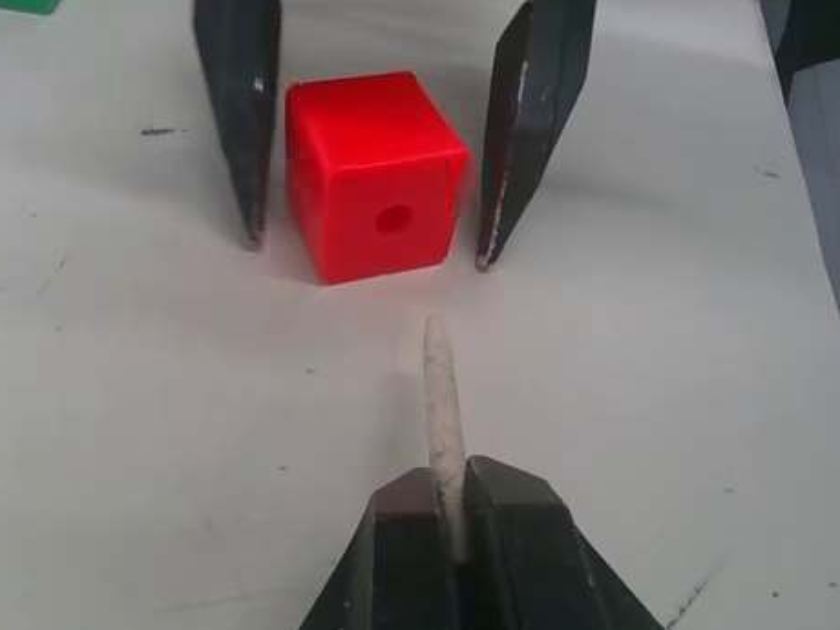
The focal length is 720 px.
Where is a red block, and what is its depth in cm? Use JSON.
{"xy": [377, 161], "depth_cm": 13.0}
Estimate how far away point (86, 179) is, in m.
0.158
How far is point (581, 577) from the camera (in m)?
0.067
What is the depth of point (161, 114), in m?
0.173
